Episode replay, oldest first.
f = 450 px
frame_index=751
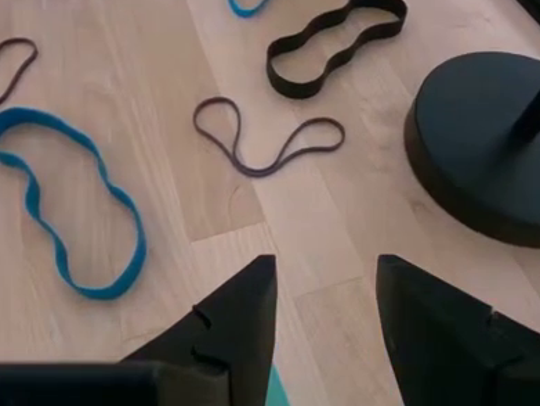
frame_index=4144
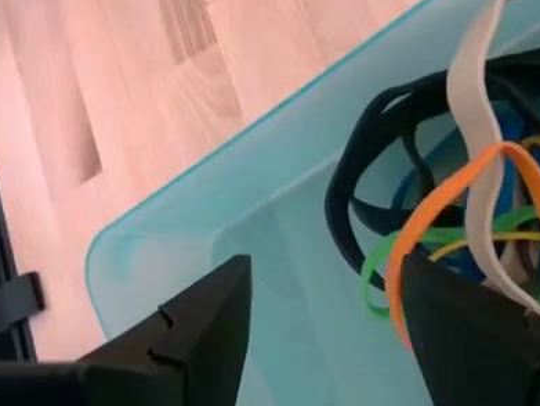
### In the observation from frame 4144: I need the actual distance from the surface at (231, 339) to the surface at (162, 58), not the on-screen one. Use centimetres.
19.4cm

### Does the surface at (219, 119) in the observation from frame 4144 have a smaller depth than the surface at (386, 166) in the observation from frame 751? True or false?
True

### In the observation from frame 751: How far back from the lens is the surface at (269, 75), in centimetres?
33.8cm

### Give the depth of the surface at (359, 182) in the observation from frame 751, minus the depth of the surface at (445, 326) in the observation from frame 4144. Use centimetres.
21.6cm

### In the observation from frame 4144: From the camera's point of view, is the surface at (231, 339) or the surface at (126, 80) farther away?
The surface at (126, 80)

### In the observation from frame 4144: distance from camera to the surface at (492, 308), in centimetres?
7.6cm

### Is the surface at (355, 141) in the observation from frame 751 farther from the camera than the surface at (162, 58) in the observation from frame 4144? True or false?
True

